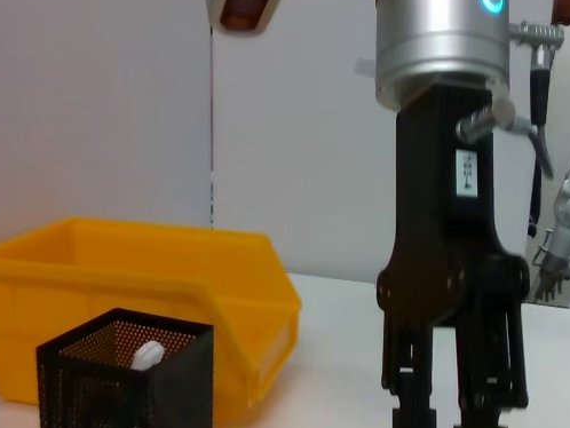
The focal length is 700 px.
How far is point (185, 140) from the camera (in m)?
0.83
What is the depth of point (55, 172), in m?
0.61
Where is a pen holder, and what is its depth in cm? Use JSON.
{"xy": [125, 413], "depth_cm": 37.0}
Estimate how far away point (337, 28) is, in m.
0.83
